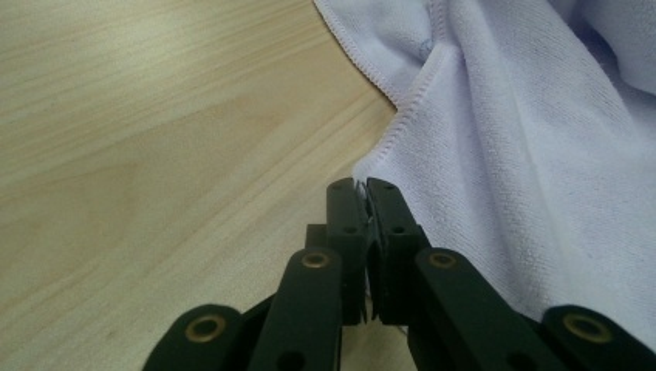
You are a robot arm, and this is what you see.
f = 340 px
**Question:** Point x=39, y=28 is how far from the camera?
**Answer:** Estimated at 13.9 centimeters.

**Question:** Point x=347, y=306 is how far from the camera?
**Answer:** Estimated at 7.7 centimeters.

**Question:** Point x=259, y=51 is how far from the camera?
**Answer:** Estimated at 15.4 centimeters.

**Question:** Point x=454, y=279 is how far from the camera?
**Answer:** Estimated at 6.3 centimeters.

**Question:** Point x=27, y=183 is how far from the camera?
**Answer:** Estimated at 10.6 centimeters.

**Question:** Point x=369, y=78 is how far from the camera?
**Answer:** Estimated at 15.7 centimeters.

